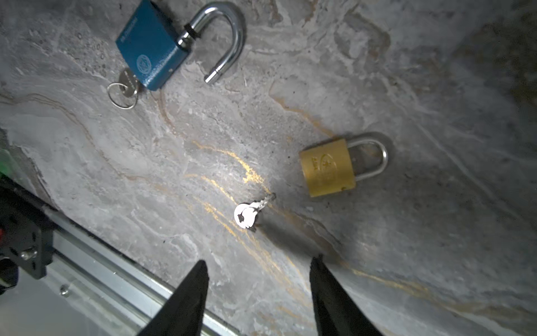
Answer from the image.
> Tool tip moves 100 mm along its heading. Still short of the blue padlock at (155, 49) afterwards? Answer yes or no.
No.
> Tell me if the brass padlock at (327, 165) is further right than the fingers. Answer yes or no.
Yes.
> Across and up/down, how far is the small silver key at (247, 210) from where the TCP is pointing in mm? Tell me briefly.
Approximately 7 mm to the left and 3 mm up.
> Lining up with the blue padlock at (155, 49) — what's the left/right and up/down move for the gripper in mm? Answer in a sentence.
Move 61 mm to the left and 94 mm up to align with the blue padlock at (155, 49).
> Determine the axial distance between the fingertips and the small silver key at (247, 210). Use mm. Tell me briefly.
Close to 39 mm.
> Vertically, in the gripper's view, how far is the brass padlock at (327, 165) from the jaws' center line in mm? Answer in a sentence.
Jog 43 mm up.
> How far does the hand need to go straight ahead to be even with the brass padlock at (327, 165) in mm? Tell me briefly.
24 mm more.
